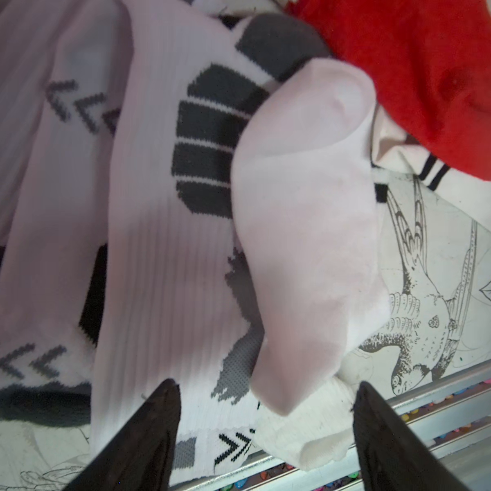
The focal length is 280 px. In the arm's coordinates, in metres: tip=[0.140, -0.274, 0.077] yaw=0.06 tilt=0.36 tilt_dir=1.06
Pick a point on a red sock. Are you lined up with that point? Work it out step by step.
Red sock: at (426, 46)
Spot straight below the gripper: (250, 332)
Gap right in the image ≈ 0.092 m
Gap up in the image ≈ 0.133 m
Image right, in the arm's axes = (cos(yaw), sin(yaw)) = (cos(0.06), sin(0.06)) = (0.998, 0.060)
Image up, in the arm's axes = (-sin(yaw), cos(yaw)) = (-0.060, 0.998)
Move = gap right · image right + gap up · image up = 0.092 · (0.998, 0.060) + 0.133 · (-0.060, 0.998) = (0.084, 0.138) m
Target = tip + move = (0.140, -0.274) + (0.084, 0.138) = (0.224, -0.136) m
Distance to move = √(0.084² + 0.138²) = 0.162 m
Lined up (within 0.02 m)? 0.162 ≥ 0.02, so no
